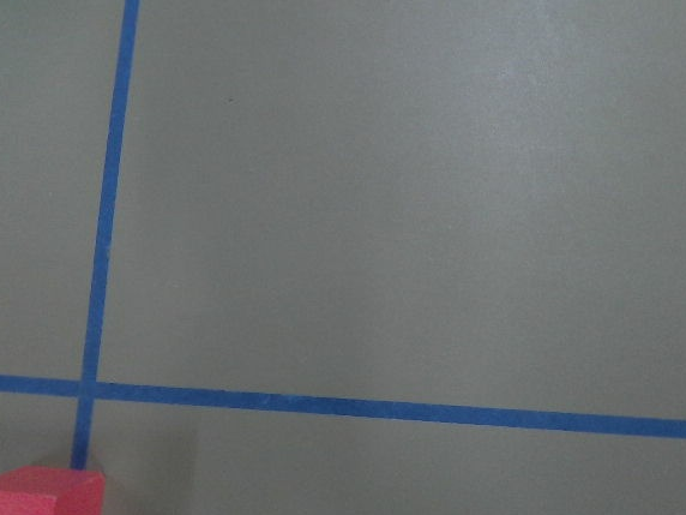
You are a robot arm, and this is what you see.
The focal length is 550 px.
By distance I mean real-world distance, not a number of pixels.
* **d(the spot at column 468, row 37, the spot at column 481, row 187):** 9.8 centimeters
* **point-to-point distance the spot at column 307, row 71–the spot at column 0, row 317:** 24.8 centimeters
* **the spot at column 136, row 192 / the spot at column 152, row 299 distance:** 6.9 centimeters
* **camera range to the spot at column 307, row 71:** 35.4 centimeters
